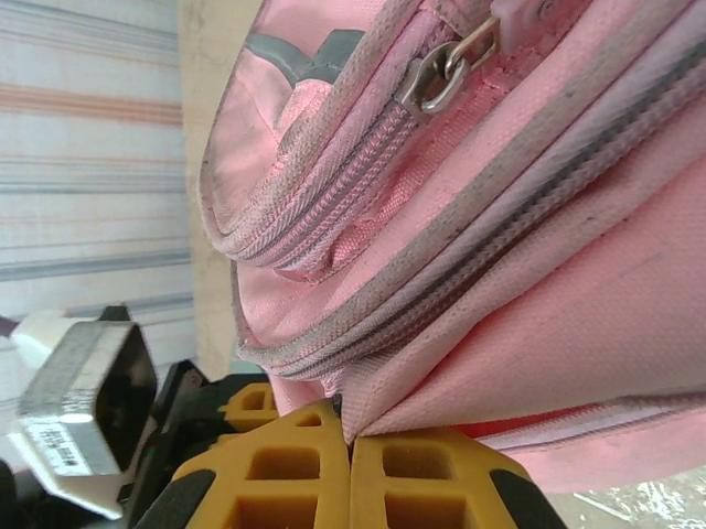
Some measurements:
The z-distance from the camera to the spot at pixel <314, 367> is 3.2 in.
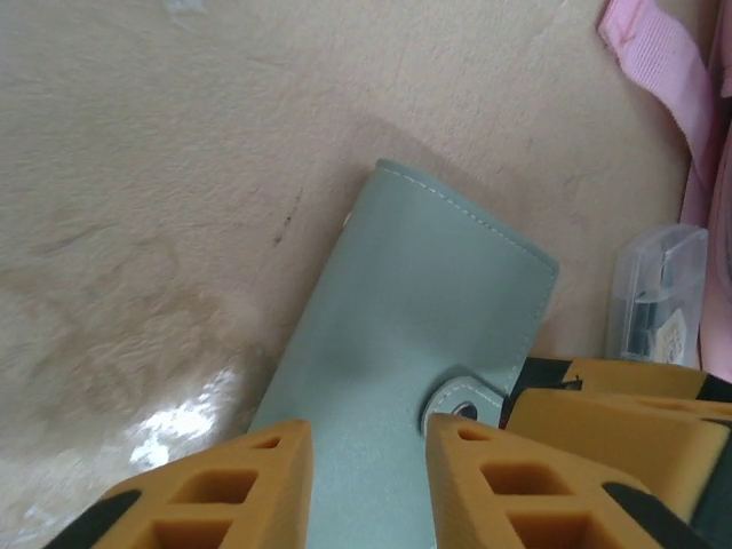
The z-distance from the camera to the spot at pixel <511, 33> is 5.0 in.
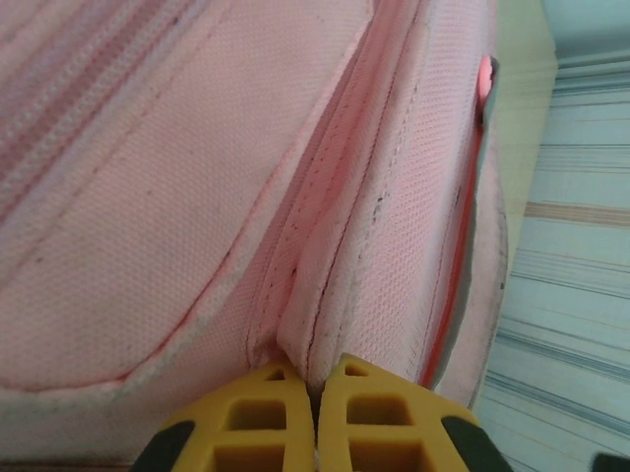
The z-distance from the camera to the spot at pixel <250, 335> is 3.6 in.
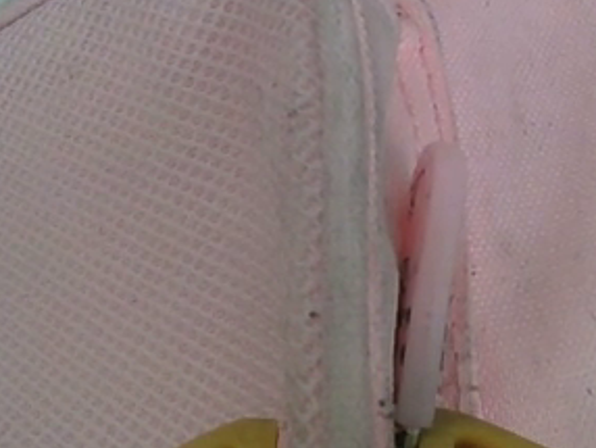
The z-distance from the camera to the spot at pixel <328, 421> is 3.2 in.
